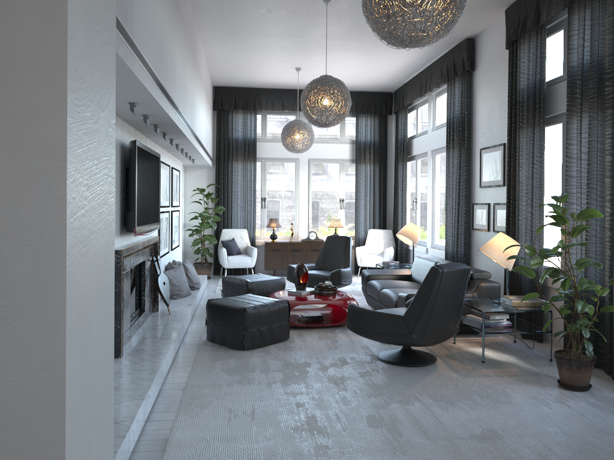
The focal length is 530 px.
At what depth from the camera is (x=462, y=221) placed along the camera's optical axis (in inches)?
261

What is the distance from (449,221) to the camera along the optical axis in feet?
22.7

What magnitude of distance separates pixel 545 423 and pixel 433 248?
16.4ft

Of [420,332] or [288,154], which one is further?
[288,154]

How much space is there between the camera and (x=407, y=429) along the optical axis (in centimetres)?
292

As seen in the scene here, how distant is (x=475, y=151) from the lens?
6.46 meters

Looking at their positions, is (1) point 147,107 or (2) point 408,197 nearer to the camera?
(1) point 147,107

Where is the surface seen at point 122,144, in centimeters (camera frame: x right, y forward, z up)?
(-142, 409, 50)

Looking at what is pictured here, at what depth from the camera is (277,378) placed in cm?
379

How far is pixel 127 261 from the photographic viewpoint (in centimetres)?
413

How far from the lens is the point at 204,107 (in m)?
7.26

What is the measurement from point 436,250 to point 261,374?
14.5 ft

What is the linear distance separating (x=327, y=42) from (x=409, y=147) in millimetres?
2951

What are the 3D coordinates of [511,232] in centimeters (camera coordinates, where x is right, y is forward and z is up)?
(206, 534, -24)

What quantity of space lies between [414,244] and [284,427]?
4596 mm

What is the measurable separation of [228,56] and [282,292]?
356 cm

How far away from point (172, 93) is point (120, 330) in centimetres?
179

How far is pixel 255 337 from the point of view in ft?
14.9

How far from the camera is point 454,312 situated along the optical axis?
13.2 ft

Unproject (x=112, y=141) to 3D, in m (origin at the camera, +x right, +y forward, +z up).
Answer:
(-0.39, 1.06, 0.13)

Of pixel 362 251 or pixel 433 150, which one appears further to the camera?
pixel 362 251

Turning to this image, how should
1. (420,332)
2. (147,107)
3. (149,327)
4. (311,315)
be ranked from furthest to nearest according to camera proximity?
(311,315) > (149,327) > (420,332) > (147,107)

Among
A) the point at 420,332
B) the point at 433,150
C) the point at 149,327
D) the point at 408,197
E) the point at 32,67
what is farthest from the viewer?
the point at 408,197
